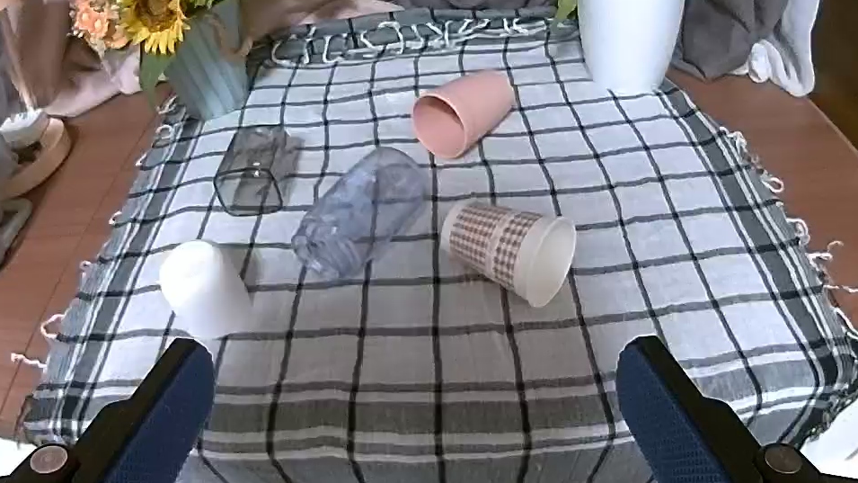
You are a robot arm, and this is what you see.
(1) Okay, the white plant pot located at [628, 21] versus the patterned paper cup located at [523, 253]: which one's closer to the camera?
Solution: The patterned paper cup.
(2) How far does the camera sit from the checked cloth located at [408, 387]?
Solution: 15.1 inches.
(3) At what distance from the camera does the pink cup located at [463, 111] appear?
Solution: 21.6 inches.
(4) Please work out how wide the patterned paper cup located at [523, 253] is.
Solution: 2.3 inches.
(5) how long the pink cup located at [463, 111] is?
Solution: 4.7 inches.
